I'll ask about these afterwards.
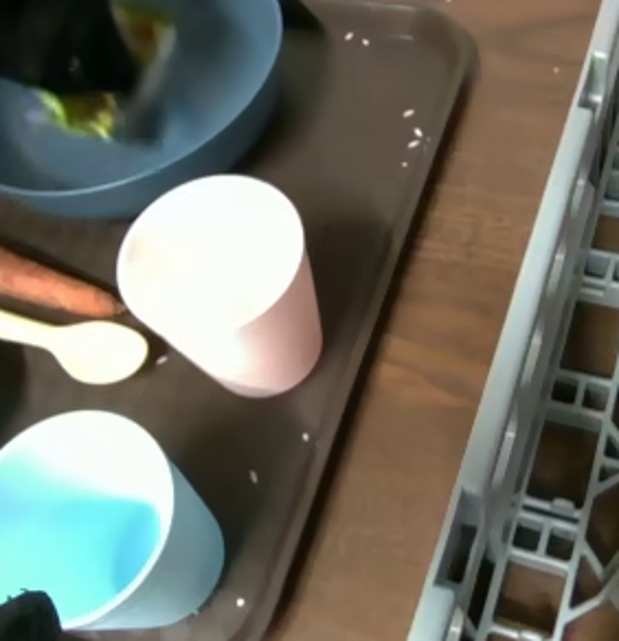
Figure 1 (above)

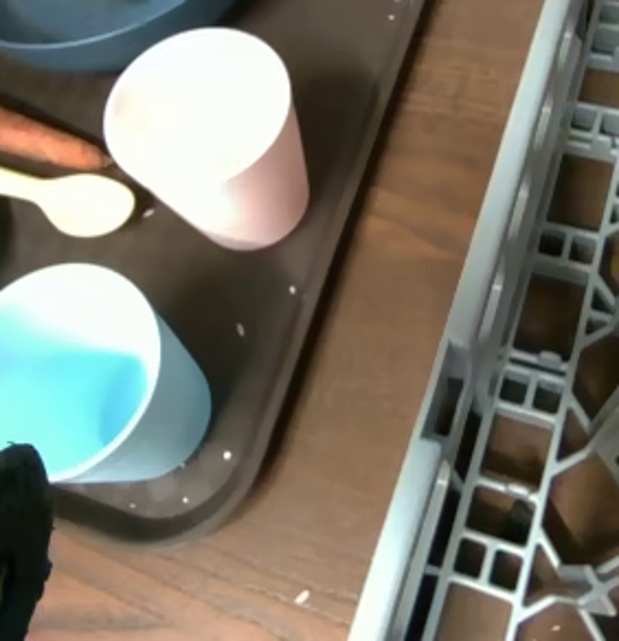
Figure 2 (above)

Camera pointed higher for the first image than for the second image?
Yes.

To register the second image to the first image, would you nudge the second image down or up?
Down.

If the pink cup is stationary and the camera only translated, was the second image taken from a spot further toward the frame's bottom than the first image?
Yes.

